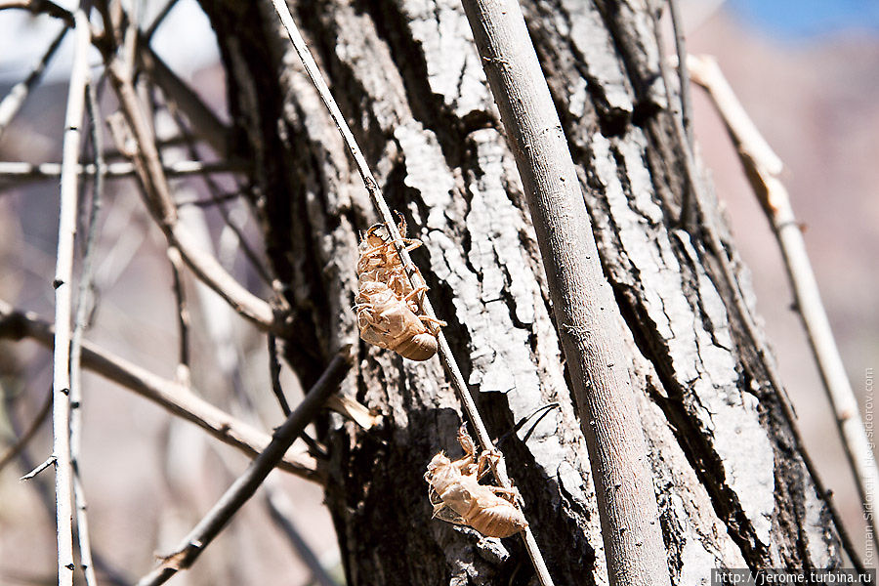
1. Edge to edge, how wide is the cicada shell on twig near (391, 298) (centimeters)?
1.5 centimeters
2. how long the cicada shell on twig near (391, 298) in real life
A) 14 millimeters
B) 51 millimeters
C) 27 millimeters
C)
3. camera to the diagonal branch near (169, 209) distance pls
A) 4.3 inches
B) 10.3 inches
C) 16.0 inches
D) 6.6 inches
B)
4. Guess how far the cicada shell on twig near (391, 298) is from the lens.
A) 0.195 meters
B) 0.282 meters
A)
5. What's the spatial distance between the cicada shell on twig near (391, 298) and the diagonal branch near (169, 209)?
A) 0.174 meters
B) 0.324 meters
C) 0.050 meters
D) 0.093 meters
D)
